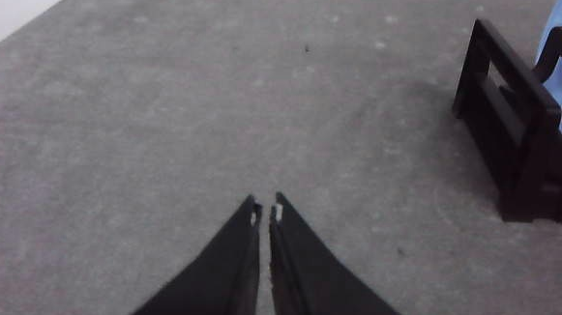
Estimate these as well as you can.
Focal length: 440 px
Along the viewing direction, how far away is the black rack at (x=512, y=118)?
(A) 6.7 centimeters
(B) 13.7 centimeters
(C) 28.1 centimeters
C
